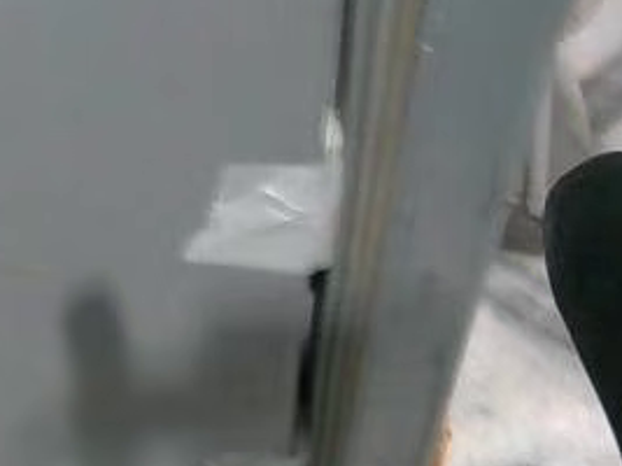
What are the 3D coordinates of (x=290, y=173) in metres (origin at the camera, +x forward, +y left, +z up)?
(0.209, 0.005, 0.013)

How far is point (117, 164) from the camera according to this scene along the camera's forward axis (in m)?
0.205

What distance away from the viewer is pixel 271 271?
0.769ft

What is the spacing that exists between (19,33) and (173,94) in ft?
0.108

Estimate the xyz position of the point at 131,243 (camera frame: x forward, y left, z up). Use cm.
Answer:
(22.4, 4.3, -0.2)

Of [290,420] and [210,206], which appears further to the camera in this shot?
[290,420]

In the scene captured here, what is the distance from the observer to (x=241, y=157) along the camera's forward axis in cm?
20.4

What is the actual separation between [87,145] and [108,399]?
0.102m

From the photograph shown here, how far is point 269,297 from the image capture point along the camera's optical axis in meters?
0.242

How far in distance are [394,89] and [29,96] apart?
75mm

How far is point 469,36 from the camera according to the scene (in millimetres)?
186

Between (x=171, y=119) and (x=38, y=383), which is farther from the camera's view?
(x=38, y=383)

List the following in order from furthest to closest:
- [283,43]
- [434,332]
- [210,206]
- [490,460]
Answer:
1. [490,460]
2. [434,332]
3. [210,206]
4. [283,43]

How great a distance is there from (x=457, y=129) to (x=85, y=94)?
0.259 feet

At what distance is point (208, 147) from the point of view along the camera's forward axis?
0.201 meters

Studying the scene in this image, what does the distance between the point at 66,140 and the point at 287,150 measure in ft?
0.157

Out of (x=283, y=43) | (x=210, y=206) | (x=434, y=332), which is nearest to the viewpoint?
(x=283, y=43)

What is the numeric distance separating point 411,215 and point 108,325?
0.086 m

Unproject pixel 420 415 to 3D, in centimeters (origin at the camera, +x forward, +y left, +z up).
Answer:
(29.1, -3.1, -5.3)

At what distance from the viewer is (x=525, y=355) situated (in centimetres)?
102.0

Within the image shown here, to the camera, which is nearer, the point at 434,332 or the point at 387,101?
the point at 387,101

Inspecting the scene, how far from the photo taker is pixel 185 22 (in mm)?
176

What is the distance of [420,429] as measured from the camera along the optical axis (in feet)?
0.972
